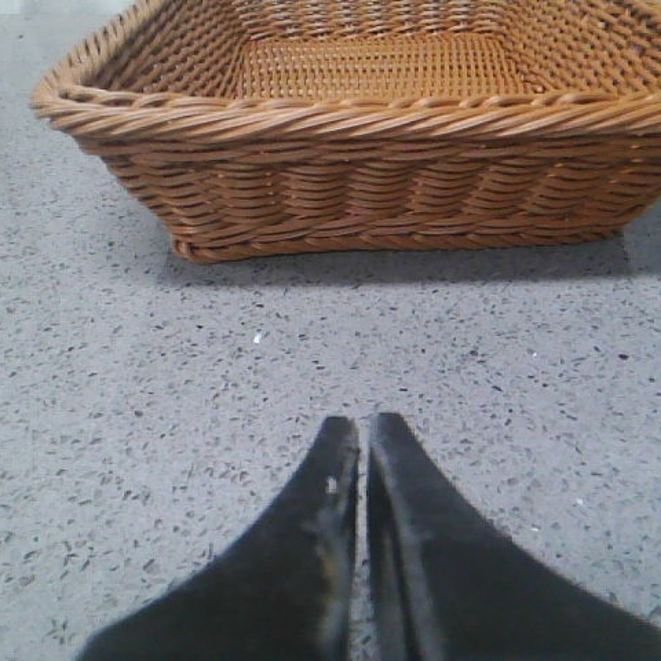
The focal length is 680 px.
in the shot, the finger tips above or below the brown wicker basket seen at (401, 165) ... below
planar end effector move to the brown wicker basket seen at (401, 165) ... right 0.02m, up 0.04m
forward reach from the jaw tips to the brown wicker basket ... 0.12m
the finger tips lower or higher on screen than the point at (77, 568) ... higher
